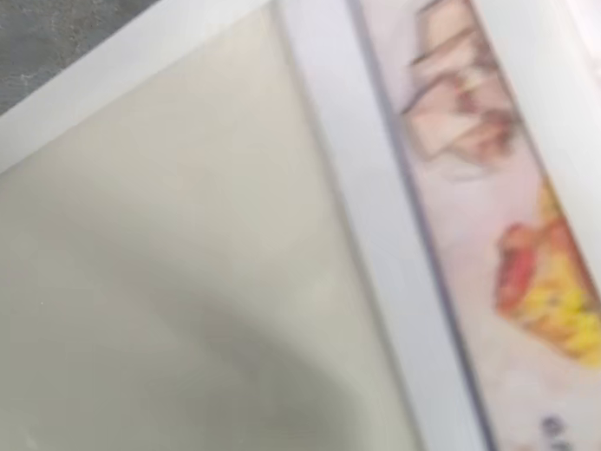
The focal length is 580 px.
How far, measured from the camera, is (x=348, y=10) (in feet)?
0.268

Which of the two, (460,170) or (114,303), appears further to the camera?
(114,303)

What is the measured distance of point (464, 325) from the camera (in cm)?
8.6

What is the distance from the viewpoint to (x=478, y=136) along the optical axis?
79 millimetres

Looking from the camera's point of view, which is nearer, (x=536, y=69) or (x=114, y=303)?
(x=536, y=69)

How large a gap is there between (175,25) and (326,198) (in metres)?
0.037

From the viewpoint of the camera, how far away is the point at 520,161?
7.8 centimetres

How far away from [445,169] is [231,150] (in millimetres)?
33

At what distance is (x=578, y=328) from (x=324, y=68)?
1.81 inches

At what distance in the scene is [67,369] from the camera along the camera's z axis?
11.9 cm

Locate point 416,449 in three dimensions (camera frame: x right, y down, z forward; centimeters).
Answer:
(1.6, 3.0, 9.4)

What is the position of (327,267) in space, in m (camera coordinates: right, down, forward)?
(0.004, 0.005, 0.091)

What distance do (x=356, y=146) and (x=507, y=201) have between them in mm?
21

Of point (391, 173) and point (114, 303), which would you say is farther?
point (114, 303)

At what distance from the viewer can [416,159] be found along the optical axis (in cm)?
8.2

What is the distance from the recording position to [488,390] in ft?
0.288

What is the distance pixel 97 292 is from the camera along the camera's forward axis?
111 millimetres

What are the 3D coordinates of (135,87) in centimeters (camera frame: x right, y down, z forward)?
(-2.9, -2.3, 9.8)

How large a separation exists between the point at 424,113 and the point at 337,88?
1.3 centimetres

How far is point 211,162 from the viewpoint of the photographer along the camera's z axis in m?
0.096

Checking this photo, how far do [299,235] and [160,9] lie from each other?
43 mm
